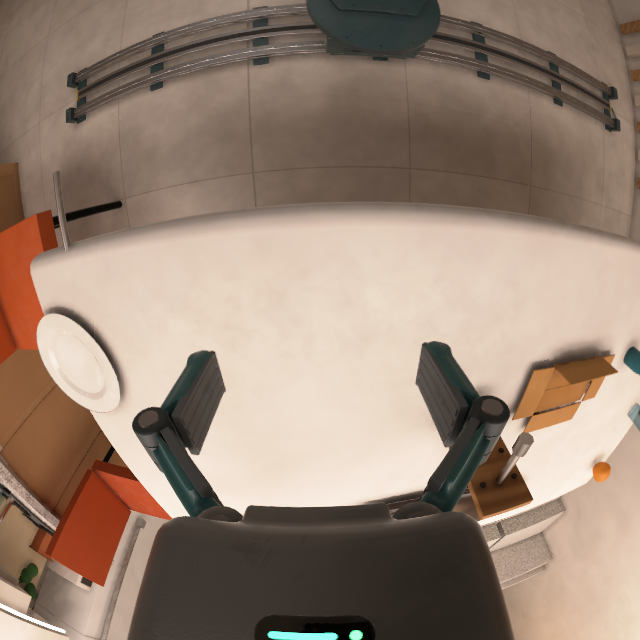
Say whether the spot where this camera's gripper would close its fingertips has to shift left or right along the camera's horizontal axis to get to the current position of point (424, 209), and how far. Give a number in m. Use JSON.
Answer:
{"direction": "right", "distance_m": 0.134}

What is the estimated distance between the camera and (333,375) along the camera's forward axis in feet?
1.42

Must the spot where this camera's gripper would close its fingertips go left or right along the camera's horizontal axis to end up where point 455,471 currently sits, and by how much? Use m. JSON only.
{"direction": "right", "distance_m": 0.038}

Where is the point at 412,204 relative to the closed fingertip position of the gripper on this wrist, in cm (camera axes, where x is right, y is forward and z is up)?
(12.0, 20.5, 17.2)

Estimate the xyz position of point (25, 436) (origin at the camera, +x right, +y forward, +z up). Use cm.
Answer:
(-165.3, 90.1, -65.4)

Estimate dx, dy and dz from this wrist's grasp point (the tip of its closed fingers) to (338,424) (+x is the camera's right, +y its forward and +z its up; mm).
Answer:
(33, 350, -162)

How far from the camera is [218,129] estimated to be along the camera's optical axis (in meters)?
0.88

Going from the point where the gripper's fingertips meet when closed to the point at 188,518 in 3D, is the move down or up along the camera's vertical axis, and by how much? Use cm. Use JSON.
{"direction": "down", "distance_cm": 2.0}

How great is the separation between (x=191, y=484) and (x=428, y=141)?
120.3 centimetres

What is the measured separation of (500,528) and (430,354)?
2.43 metres

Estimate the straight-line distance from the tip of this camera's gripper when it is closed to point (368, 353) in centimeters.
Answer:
29.1

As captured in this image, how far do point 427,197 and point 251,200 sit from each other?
687mm

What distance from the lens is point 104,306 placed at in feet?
1.24

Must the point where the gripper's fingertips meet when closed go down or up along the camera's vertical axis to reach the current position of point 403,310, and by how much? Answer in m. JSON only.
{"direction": "up", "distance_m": 0.036}

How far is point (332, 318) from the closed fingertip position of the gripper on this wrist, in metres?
0.26

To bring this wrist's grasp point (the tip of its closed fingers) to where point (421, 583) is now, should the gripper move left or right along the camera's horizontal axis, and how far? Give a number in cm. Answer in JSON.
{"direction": "right", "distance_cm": 1.8}

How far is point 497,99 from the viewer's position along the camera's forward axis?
78.6 centimetres

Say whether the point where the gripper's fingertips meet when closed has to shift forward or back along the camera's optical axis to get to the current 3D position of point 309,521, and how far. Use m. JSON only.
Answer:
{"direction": "back", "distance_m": 0.084}

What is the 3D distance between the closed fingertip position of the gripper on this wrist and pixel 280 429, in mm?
403

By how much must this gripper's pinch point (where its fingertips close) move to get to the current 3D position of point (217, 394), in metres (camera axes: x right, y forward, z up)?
(-0.048, -0.006, -0.013)
